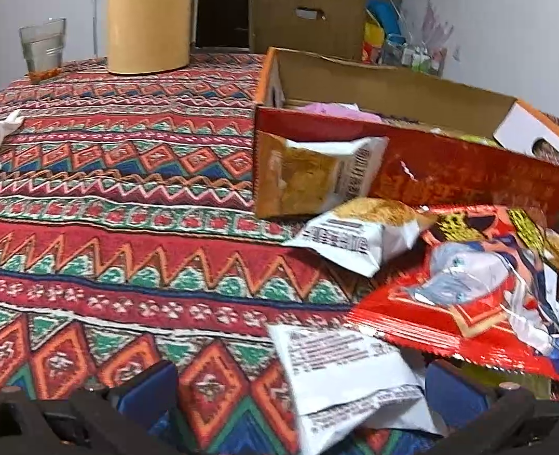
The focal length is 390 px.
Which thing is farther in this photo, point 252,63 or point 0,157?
point 252,63

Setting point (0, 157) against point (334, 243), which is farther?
point (0, 157)

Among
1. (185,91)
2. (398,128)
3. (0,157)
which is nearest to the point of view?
(398,128)

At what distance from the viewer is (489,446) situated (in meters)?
0.060

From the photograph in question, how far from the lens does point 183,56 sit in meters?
0.585

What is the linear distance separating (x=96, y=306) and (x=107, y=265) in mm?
31

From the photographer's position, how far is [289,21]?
108.9cm

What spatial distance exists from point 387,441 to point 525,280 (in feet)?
0.308

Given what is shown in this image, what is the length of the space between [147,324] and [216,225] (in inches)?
3.47

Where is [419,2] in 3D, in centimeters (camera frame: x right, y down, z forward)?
(92.5, -157.5, 223.2)

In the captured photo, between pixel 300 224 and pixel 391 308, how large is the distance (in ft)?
0.352

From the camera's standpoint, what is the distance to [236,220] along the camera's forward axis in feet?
0.831

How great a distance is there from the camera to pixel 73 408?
77 mm

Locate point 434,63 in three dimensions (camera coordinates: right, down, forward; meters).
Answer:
(0.836, -0.933, 1.903)

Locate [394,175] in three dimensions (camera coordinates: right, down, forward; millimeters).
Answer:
(78, -37, 257)

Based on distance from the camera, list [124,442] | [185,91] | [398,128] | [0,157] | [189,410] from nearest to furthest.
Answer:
[124,442] < [189,410] < [398,128] < [0,157] < [185,91]

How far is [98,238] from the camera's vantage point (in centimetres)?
22.6

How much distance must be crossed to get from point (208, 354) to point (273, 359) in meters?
0.030

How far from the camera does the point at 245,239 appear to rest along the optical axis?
0.239 meters

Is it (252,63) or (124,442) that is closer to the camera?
(124,442)

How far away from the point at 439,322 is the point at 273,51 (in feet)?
1.139

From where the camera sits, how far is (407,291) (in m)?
0.168

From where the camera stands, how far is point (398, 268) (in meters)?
0.227
